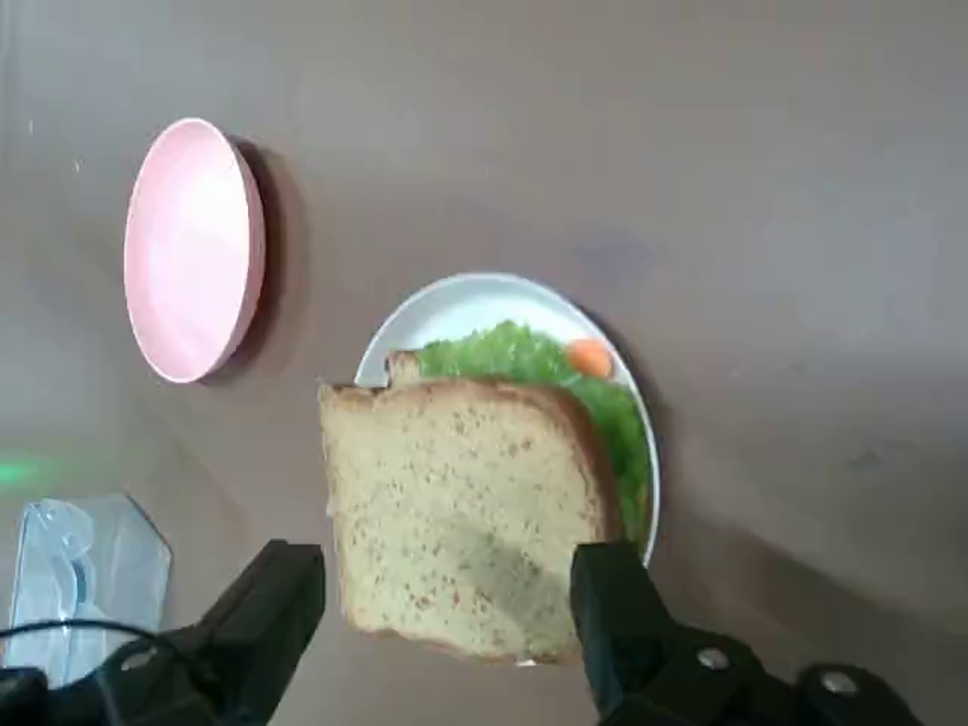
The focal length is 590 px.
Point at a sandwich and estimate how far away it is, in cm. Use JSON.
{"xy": [462, 505], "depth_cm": 22.8}
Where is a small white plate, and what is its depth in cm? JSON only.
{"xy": [452, 303], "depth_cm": 29.7}
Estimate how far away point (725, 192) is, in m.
0.228
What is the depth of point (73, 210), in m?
0.648
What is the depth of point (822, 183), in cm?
20.8
